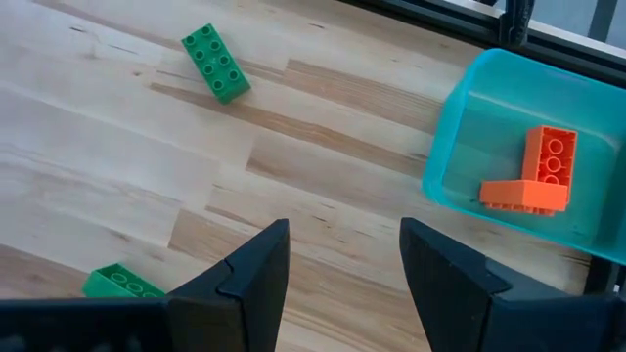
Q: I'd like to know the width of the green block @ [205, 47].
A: 3.0 cm.
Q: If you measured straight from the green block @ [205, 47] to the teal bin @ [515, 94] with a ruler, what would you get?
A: 28.9 cm.
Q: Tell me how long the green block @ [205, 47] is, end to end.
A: 6.8 cm.
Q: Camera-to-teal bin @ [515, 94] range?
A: 29.7 cm.
